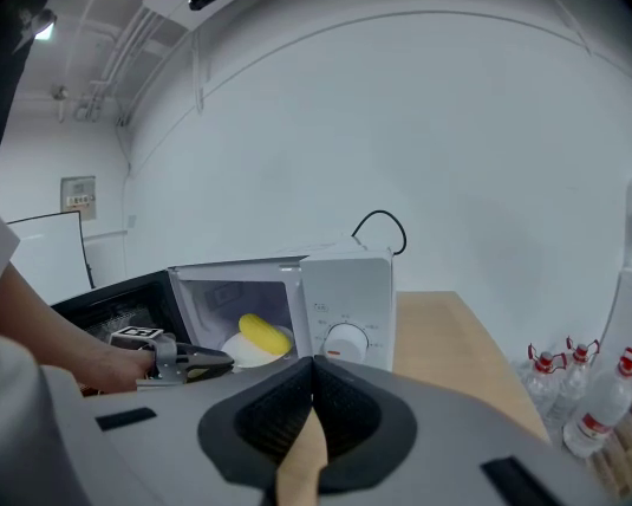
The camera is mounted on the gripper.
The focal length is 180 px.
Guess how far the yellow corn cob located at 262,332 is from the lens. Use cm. The depth is 32 cm.
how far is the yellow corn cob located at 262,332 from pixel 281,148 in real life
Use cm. 77 cm or so.
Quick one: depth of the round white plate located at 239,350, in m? About 0.31 m from the camera.
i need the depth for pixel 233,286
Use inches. Pixel 233,286 sits about 19 in away.
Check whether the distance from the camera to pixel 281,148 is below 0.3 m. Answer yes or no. No
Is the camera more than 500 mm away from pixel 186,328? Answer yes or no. No
